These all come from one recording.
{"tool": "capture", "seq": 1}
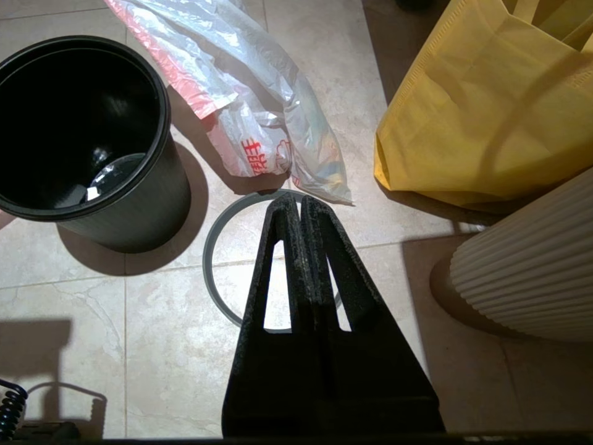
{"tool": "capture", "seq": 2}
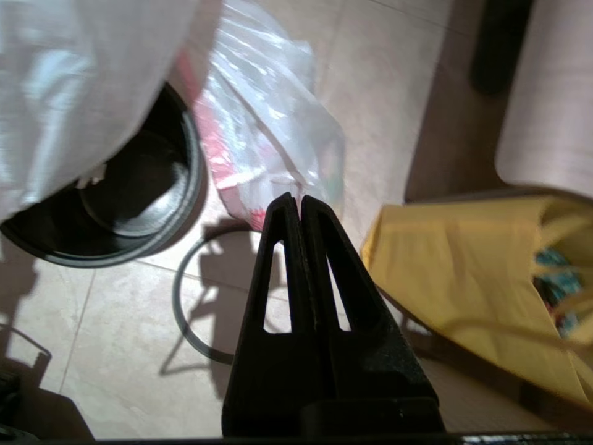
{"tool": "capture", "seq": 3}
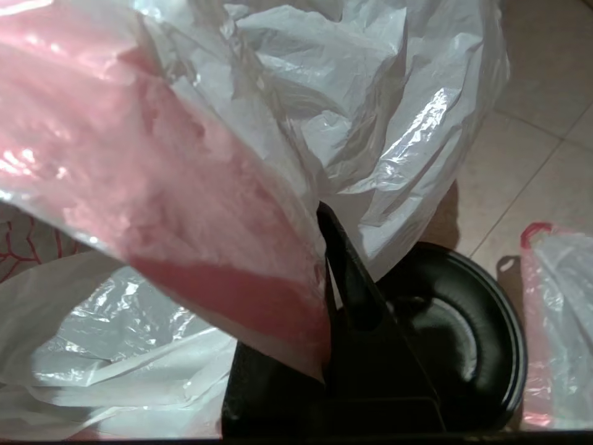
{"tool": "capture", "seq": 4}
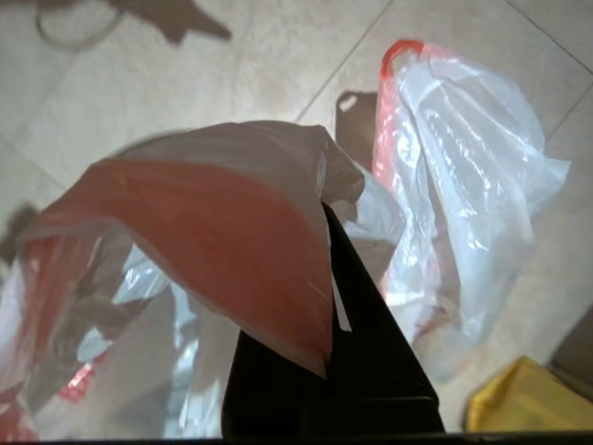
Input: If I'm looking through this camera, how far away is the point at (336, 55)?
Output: 57.0 centimeters
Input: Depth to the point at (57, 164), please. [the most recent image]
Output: 55.2 centimeters
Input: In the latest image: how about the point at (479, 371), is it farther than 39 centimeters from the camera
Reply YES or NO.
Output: YES
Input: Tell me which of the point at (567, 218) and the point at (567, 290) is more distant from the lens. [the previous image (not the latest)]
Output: The point at (567, 218)
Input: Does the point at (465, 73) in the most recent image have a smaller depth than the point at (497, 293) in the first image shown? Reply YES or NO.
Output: YES
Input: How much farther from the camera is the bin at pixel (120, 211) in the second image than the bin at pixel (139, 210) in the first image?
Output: 17.6 centimeters
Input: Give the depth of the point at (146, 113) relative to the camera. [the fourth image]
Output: 55.6 centimeters
